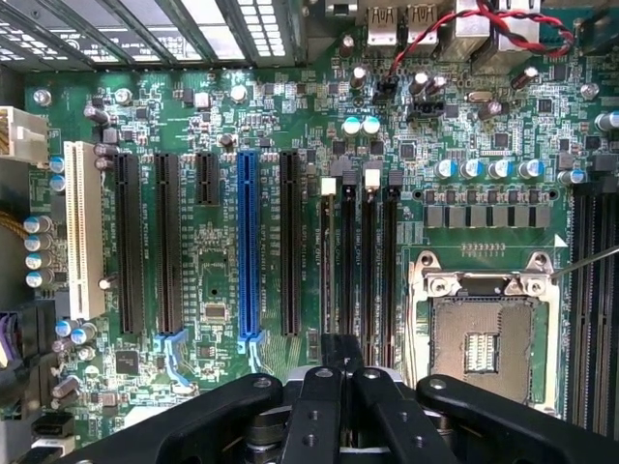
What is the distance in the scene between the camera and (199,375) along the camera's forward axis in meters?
0.20

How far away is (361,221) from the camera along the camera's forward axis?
189mm

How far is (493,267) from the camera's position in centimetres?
18.8

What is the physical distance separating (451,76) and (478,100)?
0.68 inches

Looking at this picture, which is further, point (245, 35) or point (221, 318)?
point (221, 318)

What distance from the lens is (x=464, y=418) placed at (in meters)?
0.10

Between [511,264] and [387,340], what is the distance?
0.07 meters

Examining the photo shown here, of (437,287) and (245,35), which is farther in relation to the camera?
(437,287)

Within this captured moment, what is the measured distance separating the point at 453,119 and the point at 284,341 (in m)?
0.14

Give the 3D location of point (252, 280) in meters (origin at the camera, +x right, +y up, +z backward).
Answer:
(-0.027, -0.021, -0.183)

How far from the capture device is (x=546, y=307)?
189 mm

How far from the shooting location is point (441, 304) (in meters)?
0.19

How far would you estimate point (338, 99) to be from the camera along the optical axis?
0.614 feet

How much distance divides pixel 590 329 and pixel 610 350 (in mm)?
15

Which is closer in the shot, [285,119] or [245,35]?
[245,35]

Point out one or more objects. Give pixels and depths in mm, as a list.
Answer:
- CPU socket [482, 328]: 189 mm

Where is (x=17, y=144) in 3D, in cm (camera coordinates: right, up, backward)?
(-13.3, 4.2, -17.2)

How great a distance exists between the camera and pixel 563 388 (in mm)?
191
